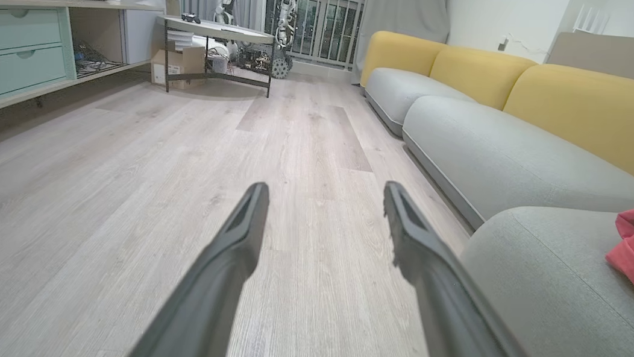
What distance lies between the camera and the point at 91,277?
701 millimetres

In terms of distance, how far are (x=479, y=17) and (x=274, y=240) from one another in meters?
2.949

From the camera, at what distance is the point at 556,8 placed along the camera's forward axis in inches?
68.79

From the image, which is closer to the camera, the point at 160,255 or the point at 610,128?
the point at 160,255

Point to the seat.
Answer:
(553, 286)

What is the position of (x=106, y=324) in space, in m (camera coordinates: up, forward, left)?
(-0.289, 0.612, 0.416)

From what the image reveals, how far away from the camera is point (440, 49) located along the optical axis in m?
2.694

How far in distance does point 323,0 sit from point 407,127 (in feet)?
8.927

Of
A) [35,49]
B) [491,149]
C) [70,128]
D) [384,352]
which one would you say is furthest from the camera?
[70,128]

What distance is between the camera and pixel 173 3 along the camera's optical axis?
7.864ft

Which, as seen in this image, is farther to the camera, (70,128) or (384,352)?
(70,128)

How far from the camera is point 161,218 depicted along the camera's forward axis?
0.913 metres

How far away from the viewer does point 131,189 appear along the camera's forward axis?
1.013 m

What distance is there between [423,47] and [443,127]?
1758mm

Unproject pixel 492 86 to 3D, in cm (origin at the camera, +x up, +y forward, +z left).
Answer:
(60.8, 184.2, -115.8)

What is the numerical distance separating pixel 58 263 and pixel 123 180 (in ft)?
1.295

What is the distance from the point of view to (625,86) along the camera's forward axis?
108.3 centimetres

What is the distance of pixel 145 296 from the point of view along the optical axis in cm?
68.2
